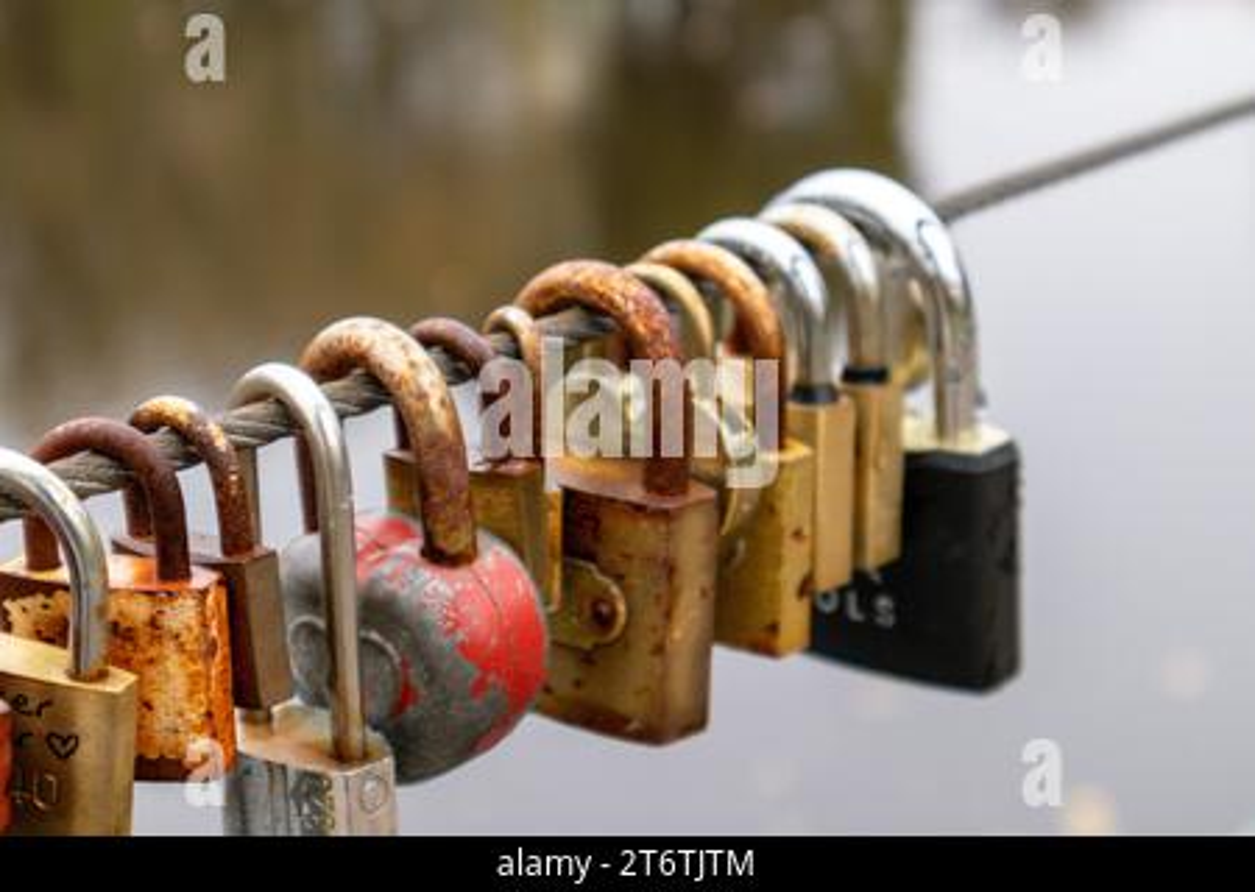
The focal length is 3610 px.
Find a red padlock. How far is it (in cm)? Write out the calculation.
Pixel: (419, 581)
Edges: (369, 319), (453, 765)
Apparent span = √((453 − 369)² + (765 − 319)²) = 454 px
True span ≈ 6.3 cm
Depth = focal length × true span ÷ apparent span = 3610 × 6.3 ÷ 454 = 50.1 cm
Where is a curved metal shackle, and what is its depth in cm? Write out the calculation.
Pixel: (330, 536)
Edges: (294, 366), (363, 756)
Apparent span = √((363 − 294)² + (756 − 366)²) = 396 px
True span ≈ 5.3 cm
Depth = focal length × true span ÷ apparent span = 3610 × 5.3 ÷ 396 = 48.3 cm
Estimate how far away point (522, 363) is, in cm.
51.2
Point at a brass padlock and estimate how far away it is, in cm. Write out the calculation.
Pixel: (628, 547)
Edges: (612, 268), (651, 742)
Apparent span = √((651 − 612)² + (742 − 268)²) = 476 px
True span ≈ 7.1 cm
Depth = focal length × true span ÷ apparent span = 3610 × 7.1 ÷ 476 = 53.8 cm
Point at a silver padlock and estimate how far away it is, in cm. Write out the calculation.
Pixel: (302, 737)
Edges: (297, 369), (313, 832)
Apparent span = √((313 − 297)² + (832 − 369)²) = 463 px
True span ≈ 6.4 cm
Depth = focal length × true span ÷ apparent span = 3610 × 6.4 ÷ 463 = 49.9 cm
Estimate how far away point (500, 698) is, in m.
0.508
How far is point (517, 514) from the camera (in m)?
0.522
